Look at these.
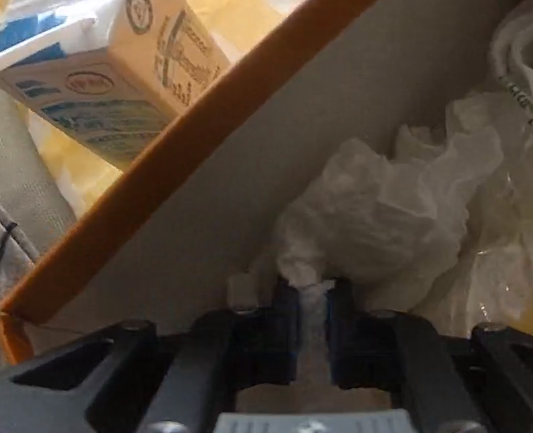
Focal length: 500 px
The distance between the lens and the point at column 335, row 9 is 0.104 metres.
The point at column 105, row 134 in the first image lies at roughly 0.178 metres from the camera.
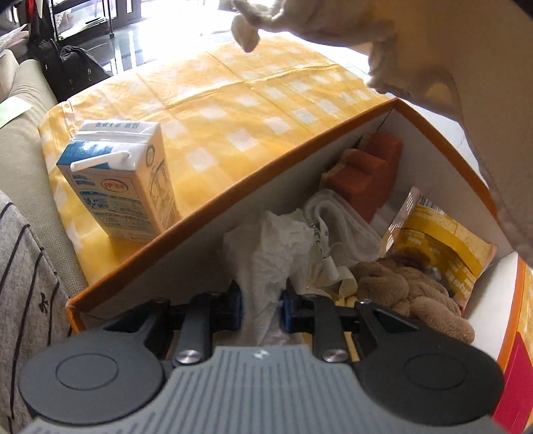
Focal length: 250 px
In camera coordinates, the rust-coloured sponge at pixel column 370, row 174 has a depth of 0.174 metres.
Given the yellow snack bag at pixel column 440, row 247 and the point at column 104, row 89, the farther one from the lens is the point at column 104, row 89.
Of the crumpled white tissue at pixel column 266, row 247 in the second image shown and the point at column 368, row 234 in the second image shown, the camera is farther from the point at column 368, row 234 in the second image shown.
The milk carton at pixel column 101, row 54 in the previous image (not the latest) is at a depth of 0.125 metres.
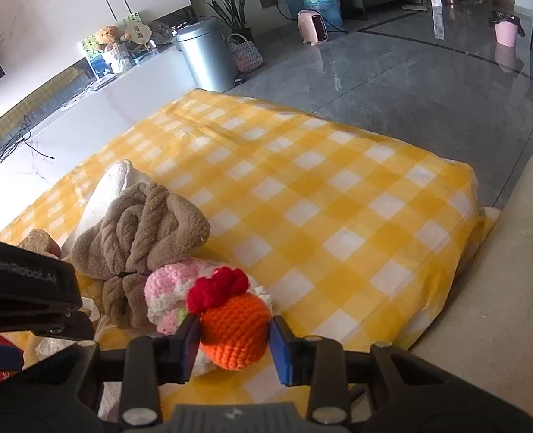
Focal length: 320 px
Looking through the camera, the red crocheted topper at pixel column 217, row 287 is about 0.136 metres away.
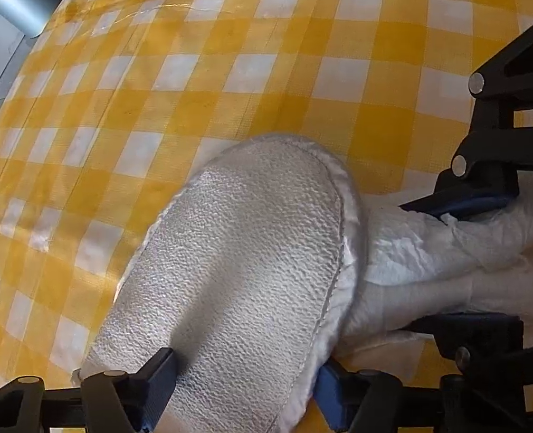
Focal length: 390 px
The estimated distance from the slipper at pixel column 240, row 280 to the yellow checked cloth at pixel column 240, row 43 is 0.150 metres.
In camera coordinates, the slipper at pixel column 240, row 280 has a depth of 0.123 metres.
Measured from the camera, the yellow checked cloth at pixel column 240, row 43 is 0.212 metres away.
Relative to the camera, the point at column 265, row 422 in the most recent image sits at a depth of 0.109 metres.
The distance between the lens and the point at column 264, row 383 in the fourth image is 0.111 metres.
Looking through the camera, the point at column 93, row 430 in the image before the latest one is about 0.043 metres away.
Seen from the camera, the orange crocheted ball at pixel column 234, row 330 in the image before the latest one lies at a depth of 0.126 metres.
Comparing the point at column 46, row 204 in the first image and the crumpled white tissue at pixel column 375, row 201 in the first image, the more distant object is the point at column 46, row 204 in the first image.
